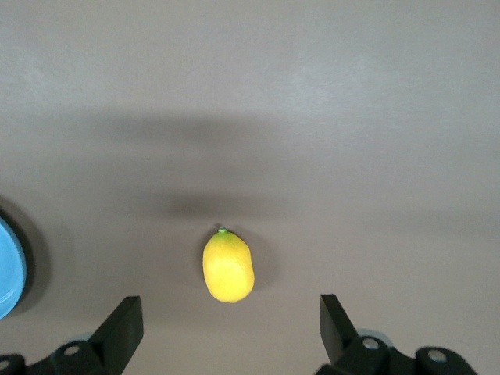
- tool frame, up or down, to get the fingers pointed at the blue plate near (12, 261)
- Down.
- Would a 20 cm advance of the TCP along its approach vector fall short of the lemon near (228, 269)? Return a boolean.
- False
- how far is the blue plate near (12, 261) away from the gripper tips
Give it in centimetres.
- Approximately 38.1 cm.
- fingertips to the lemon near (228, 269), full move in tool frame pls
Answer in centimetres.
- 1.4 cm to the left, 5.0 cm down, 16.8 cm forward.
